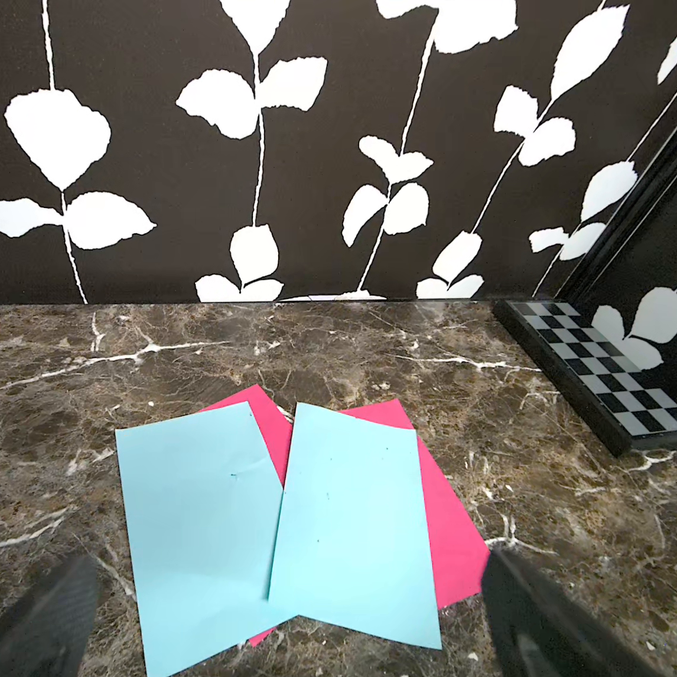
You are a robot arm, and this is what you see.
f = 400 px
Tell me how wide the light blue paper at [201, 488] is. Answer: approximately 129 mm
What's the range from the camera to the light blue paper at [201, 488]? Answer: approximately 393 mm
